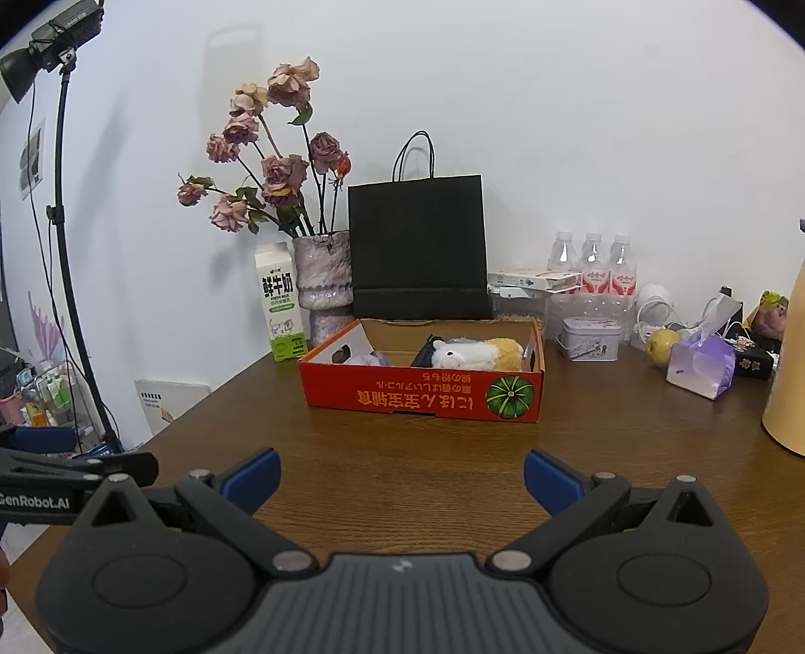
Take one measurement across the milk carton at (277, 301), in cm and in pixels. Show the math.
Physical size ≈ 7.1 cm
Opposite edges: (262, 305), (297, 298)
Size in pixels = √((297 - 262)² + (305 - 298)²) = 36 px
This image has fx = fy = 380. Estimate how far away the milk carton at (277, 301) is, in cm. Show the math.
Depth = focal length · physical size / size in pixels = 380 · 7.1 / 36 = 74.9 cm
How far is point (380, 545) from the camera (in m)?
0.292
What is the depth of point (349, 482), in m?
0.378
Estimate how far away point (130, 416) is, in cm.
126.2
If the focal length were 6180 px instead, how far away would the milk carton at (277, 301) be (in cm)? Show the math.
Depth = focal length · physical size / size in pixels = 6180 · 7.1 / 36 = 1218.8 cm
